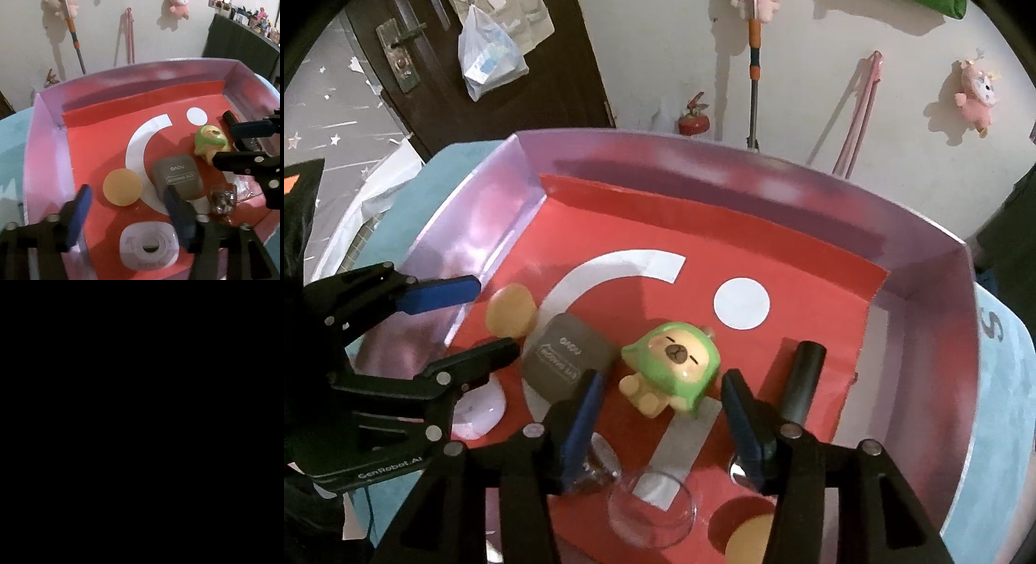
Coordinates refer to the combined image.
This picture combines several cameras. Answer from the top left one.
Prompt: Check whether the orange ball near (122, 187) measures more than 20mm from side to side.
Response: yes

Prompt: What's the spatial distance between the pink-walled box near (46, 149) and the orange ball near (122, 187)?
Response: approximately 88mm

